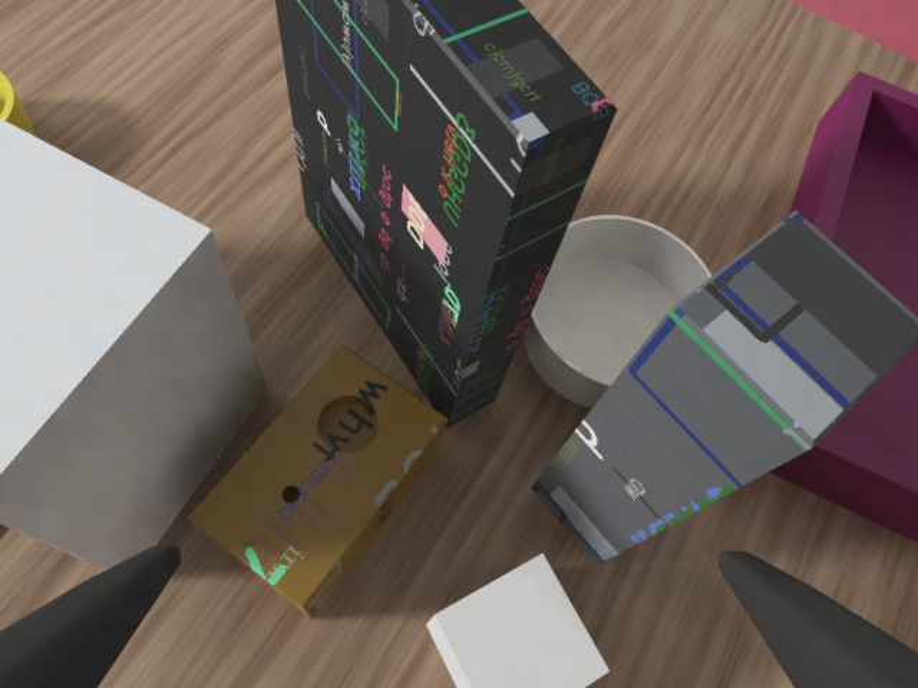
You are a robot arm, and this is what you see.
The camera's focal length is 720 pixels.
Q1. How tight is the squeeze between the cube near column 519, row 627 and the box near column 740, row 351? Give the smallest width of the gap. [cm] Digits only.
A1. 2.0

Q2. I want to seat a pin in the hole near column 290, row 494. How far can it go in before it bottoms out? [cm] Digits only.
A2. 0.8

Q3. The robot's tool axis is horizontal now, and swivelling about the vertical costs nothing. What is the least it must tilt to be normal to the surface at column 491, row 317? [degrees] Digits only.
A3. 0

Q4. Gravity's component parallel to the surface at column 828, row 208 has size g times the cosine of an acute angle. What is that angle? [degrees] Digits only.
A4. 89

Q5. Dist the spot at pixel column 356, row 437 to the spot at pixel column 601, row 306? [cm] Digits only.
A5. 10.4

